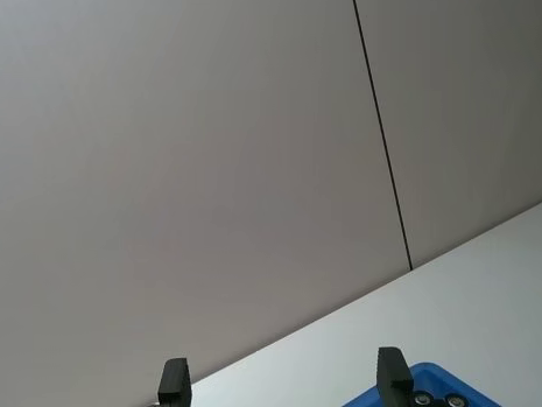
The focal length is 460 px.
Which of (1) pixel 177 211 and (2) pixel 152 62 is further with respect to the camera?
(1) pixel 177 211

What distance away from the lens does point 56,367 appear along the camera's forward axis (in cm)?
48.6

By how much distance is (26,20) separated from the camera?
442mm

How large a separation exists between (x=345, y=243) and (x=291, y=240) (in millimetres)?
82

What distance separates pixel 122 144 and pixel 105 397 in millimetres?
289

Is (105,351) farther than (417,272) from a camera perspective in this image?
No

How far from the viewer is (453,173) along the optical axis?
68.6cm

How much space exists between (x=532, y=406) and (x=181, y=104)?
45.3cm

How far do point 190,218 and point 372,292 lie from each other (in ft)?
0.949

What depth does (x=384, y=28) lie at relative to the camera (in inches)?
23.72

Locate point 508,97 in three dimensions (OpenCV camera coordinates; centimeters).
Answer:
(35.9, -16.0, 70.4)

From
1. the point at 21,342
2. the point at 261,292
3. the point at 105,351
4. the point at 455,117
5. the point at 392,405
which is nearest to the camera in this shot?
the point at 392,405

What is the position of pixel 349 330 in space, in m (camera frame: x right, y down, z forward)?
(0.100, 0.163, 0.588)

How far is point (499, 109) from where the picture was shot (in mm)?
700

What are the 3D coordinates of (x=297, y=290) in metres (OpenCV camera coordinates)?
(0.035, 0.116, 0.608)

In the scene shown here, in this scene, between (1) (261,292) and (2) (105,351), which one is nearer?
(2) (105,351)

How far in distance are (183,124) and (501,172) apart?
50.5 cm

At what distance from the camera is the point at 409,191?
2.163 feet

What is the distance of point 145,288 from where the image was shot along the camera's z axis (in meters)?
0.521

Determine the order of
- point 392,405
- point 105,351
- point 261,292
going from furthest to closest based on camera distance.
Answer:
point 261,292, point 105,351, point 392,405

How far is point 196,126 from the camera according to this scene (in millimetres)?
523

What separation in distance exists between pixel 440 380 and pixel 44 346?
394 millimetres

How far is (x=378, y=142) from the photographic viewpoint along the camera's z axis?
2.049 feet
